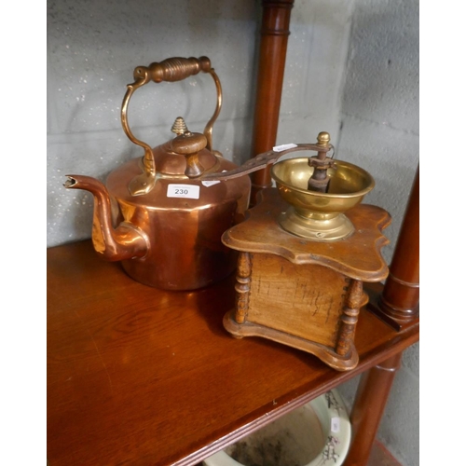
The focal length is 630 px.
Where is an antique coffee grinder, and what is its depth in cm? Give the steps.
Pixel: (308, 255)
Edge pixels: (296, 347), (322, 132)
Size in the image = √((322 - 296)² + (347 - 132)²) = 217 px
Real size ≈ 25.6 cm
Distance from the camera = focal length × real size / size in the image = 630 × 25.6 / 217 = 74.3 cm
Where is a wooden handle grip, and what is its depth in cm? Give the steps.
Pixel: (172, 69)
Edge pixels: (134, 75), (210, 63)
Size in the image = √((210 - 134)² + (75 - 63)²) = 77 px
Real size ≈ 9.7 cm
Distance from the camera = focal length × real size / size in the image = 630 × 9.7 / 77 = 79.4 cm
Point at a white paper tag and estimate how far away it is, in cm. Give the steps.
Pixel: (184, 191)
Edge pixels: (167, 190), (198, 192)
Size in the image = √((198 - 167)² + (192 - 190)²) = 31 px
Real size ≈ 4.0 cm
Distance from the camera = focal length × real size / size in the image = 630 × 4.0 / 31 = 81.3 cm
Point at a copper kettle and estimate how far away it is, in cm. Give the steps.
Pixel: (169, 198)
Edge pixels: (163, 288), (176, 59)
Size in the image = √((176 - 163)² + (288 - 59)²) = 229 px
Real size ≈ 29.5 cm
Distance from the camera = focal length × real size / size in the image = 630 × 29.5 / 229 = 81.2 cm
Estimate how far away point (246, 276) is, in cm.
75.9
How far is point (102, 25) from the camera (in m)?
0.869
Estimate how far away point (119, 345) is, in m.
0.776
